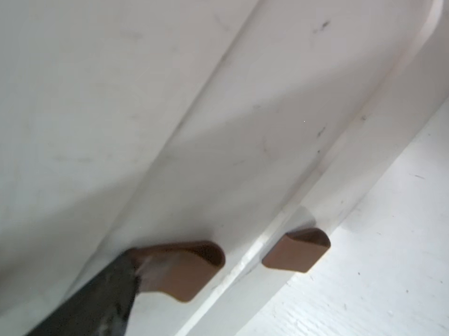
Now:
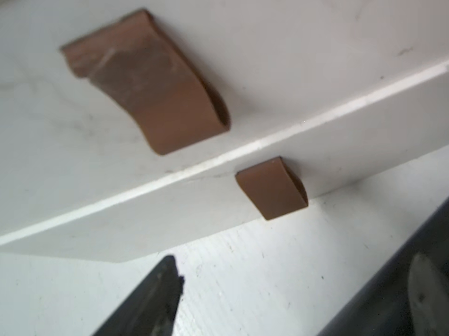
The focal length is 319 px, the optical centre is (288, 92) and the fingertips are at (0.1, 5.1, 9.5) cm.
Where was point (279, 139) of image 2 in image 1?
[277, 225]
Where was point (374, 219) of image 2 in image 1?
[392, 217]
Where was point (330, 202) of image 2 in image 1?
[353, 221]
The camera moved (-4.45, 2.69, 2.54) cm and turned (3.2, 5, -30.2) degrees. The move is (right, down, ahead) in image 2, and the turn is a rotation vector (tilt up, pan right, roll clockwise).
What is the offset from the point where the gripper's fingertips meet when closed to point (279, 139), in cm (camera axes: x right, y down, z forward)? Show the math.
Same point in image 1: (277, 225)
Lens distortion: small
With the camera's turn undone = (277, 225) rotated by (-3.2, -5, 30.2) degrees = (177, 216)
Disparity in x = 177 − 279 = -102 px
Pixels from centre = 177 − 288 = -111 px
Depth = (focal length × move right − pixels from centre × move ahead) ÷ disparity = (319 × (-4.45) − (-111) × 2.54) ÷ (-102) = (-1419.55 − (-281.94)) ÷ (-102) = -1137.61 ÷ (-102) = 11.2 cm
Right of the camera ≈ -0.3 cm
Down from the camera ≈ 1.5 cm
Offset = (right, down, depth) − fingertips = (-0.3, 1.5, 11.2) − (0.1, 5.1, 9.5) = (-0.4, -3.6, 1.7) cm
Between the fingers? no
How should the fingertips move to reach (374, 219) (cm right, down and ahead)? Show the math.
Same point in image 1: (392, 217)
Lens distortion: small
With the camera's turn undone = (392, 217) rotated by (-3.2, -5, 30.2) degrees = (284, 264)
Disparity in x = 284 − 374 = -90 px
Pixels from centre = 284 − 288 = -4 px
Depth = (focal length × move right − pixels from centre × move ahead) ÷ disparity = (319 × (-4.45) − (-4) × 2.54) ÷ (-90) = (-1419.55 − (-10.16)) ÷ (-90) = -1409.39 ÷ (-90) = 15.7 cm
Right of the camera ≈ 4.2 cm
Down from the camera ≈ 5.8 cm
Offset = (right, down, depth) − fingertips = (4.2, 5.8, 15.7) − (0.1, 5.1, 9.5) = (4.1, 0.7, 6.2) cm
Between the fingers? no
